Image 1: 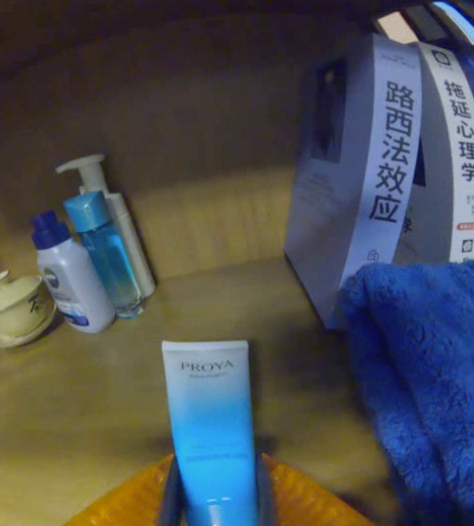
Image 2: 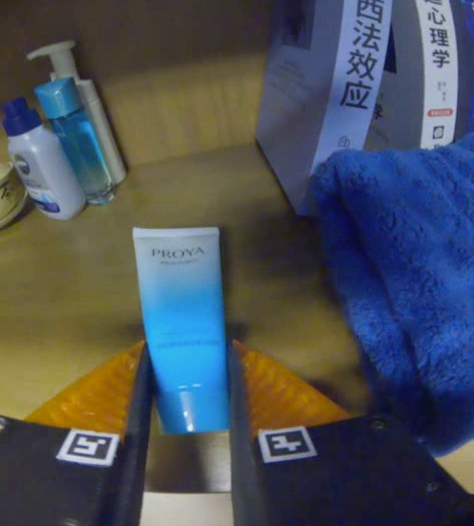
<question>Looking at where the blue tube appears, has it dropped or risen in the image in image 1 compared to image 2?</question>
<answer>dropped</answer>
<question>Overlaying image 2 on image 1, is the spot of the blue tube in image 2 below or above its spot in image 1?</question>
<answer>above</answer>
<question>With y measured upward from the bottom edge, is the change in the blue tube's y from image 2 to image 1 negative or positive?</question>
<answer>negative</answer>
